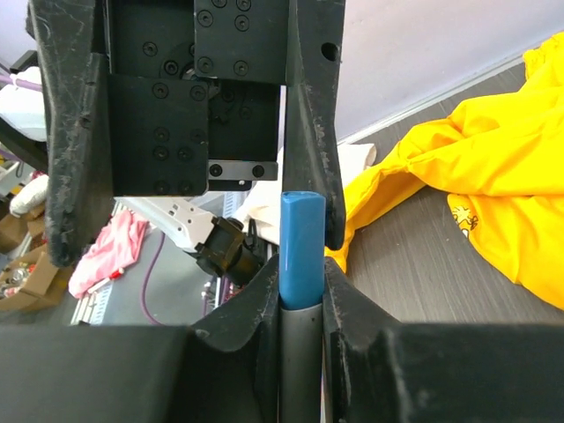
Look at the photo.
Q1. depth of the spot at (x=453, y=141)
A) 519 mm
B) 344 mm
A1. A) 519 mm

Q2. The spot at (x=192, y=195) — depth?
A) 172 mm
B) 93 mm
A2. A) 172 mm

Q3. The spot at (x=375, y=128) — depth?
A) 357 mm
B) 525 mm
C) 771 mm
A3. C) 771 mm

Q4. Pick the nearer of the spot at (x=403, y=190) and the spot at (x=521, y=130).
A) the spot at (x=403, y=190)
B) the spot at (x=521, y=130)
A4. B) the spot at (x=521, y=130)

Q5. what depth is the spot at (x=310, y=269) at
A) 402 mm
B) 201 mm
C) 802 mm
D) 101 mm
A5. D) 101 mm

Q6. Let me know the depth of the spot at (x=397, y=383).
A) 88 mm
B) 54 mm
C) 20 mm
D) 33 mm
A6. D) 33 mm

